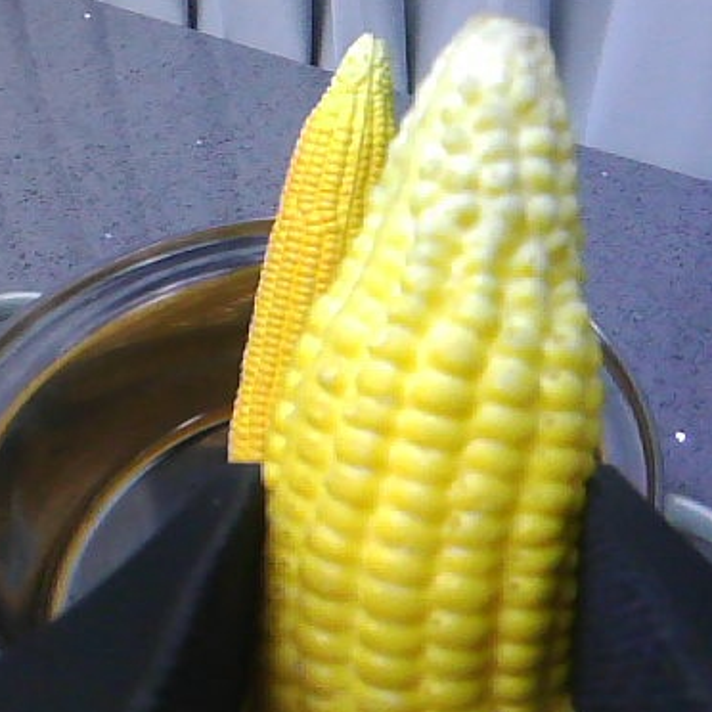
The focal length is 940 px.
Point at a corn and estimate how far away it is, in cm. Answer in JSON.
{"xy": [435, 431], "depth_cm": 10.1}
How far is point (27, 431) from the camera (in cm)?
33.3
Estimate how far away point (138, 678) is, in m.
0.070
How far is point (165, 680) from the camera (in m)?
0.071
